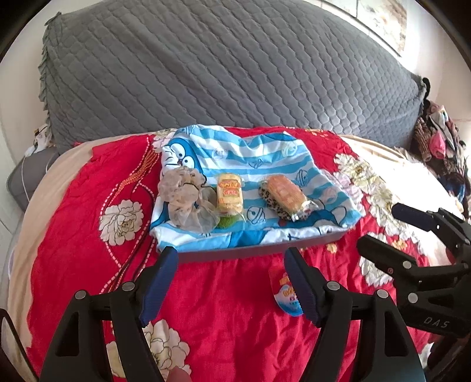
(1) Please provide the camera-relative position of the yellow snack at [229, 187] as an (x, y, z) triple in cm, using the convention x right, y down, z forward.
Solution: -0.5, -2.2, 28.6
